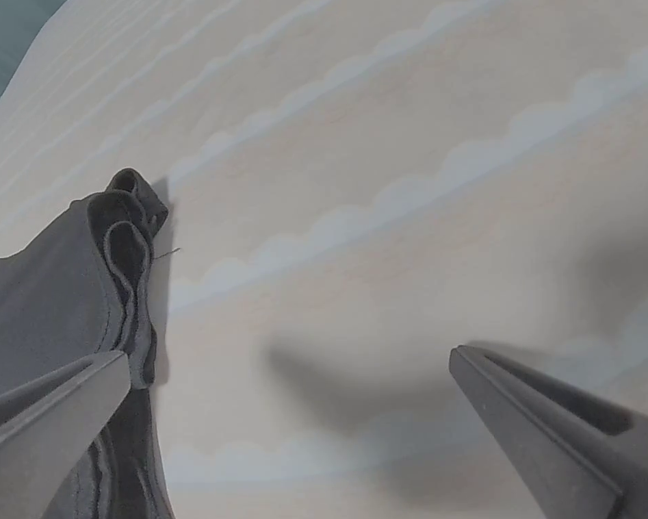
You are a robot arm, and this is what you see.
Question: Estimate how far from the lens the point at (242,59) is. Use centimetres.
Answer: 19.9

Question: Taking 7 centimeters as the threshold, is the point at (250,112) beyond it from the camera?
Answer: yes

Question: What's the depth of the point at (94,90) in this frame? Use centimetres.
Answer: 31.0

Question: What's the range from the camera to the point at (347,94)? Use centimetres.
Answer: 15.5

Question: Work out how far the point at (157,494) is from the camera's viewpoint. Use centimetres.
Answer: 13.4

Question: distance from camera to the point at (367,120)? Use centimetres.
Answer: 14.6

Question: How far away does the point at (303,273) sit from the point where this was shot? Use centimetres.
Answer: 13.9

